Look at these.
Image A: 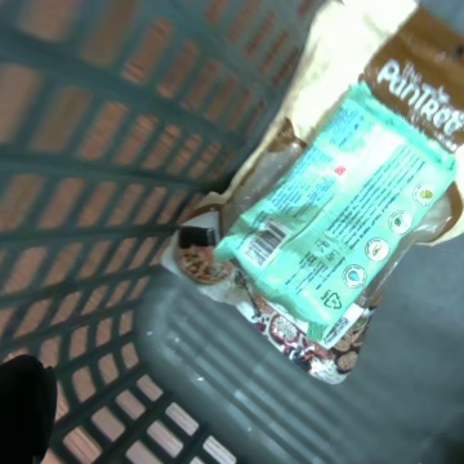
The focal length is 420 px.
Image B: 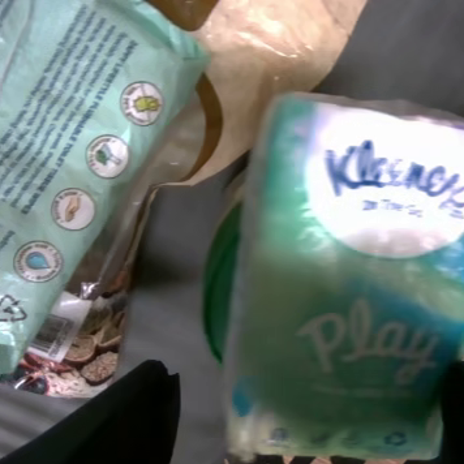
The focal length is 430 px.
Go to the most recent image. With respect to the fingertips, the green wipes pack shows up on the left side of the frame.
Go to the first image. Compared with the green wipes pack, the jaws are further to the left in the image.
